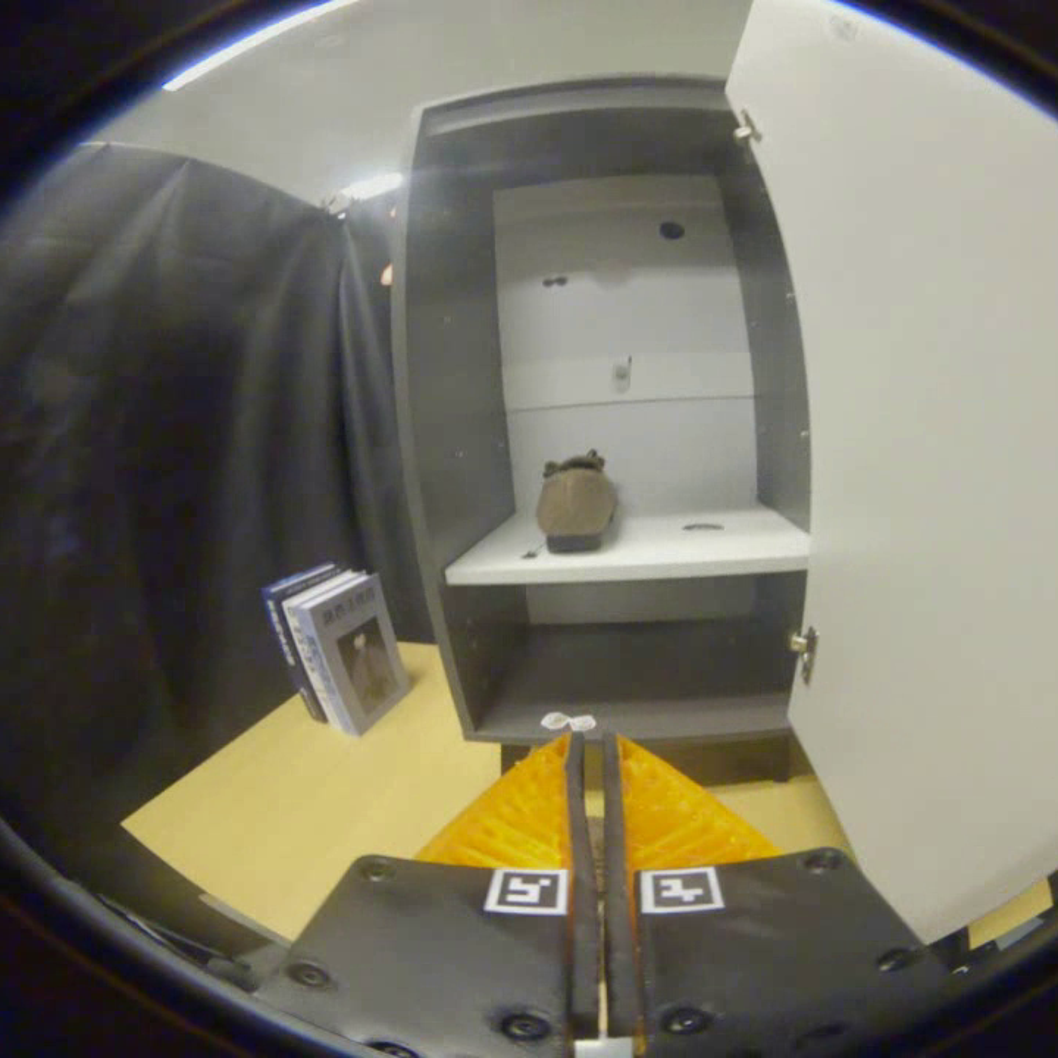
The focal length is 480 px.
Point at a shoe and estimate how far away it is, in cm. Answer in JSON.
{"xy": [576, 503], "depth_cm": 43.2}
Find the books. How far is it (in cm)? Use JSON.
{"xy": [338, 647], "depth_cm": 59.2}
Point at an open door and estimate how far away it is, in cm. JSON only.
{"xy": [997, 485], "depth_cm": 15.7}
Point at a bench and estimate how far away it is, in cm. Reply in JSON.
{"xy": [306, 801], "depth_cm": 45.1}
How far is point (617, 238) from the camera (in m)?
0.559
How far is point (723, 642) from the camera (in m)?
0.634
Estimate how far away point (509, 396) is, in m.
0.643
